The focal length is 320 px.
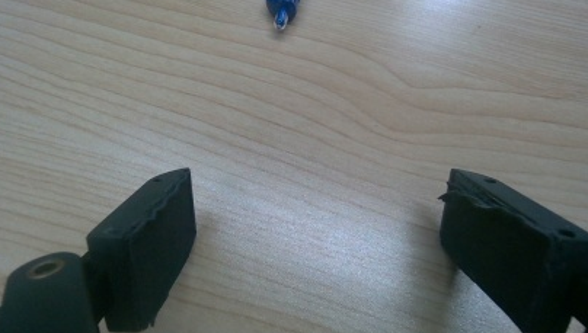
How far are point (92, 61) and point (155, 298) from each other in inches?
4.75

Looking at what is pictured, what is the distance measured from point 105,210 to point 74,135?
3.7 cm

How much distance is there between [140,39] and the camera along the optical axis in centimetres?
14.6

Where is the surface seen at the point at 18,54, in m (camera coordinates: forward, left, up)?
(0.142, 0.125, 0.051)

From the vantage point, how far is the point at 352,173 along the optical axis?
0.375ft

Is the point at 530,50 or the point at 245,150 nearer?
the point at 245,150

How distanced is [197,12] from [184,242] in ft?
0.40

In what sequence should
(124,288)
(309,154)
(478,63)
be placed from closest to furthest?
1. (124,288)
2. (309,154)
3. (478,63)

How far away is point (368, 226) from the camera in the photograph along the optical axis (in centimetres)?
10.5

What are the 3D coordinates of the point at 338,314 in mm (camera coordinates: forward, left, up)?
(93, -13, -44)

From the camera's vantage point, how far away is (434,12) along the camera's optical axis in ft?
0.51

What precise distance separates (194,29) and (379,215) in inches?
4.71

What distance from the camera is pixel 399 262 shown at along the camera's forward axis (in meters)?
0.10

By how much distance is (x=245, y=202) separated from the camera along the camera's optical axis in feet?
0.36

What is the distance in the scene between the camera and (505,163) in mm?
117

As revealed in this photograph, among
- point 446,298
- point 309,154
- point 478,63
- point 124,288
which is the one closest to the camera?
point 124,288

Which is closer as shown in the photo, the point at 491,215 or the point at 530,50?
the point at 491,215

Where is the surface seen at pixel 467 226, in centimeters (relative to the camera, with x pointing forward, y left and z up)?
(7.8, -4.3, -1.5)

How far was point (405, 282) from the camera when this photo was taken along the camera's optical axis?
9.7cm

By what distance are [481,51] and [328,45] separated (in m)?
0.07

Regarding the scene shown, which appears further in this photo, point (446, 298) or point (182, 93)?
point (182, 93)

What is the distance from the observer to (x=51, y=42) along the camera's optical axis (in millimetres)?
145

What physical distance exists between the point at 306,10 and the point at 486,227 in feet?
0.43
